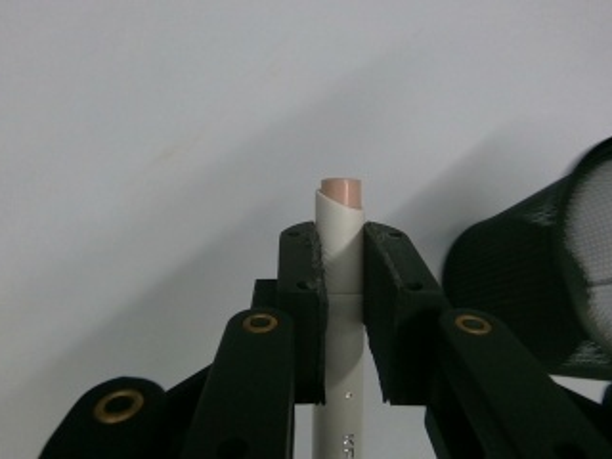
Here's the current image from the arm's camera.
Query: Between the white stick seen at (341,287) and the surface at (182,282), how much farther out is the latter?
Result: 100 mm
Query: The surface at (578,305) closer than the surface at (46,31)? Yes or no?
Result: Yes
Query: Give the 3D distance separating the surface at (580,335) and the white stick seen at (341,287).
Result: 81 mm
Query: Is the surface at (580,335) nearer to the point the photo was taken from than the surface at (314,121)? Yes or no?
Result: Yes
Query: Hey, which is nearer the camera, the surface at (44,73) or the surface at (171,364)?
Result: The surface at (171,364)
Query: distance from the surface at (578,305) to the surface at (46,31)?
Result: 296 mm
